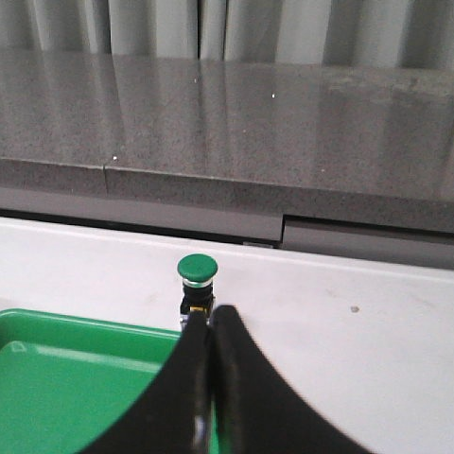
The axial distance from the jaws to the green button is 294 mm.
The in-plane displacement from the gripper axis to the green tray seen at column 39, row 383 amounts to 155 mm to the left and 215 mm down.
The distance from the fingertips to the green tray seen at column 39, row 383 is 357 mm.
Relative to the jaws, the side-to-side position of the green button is 15 mm to the left.
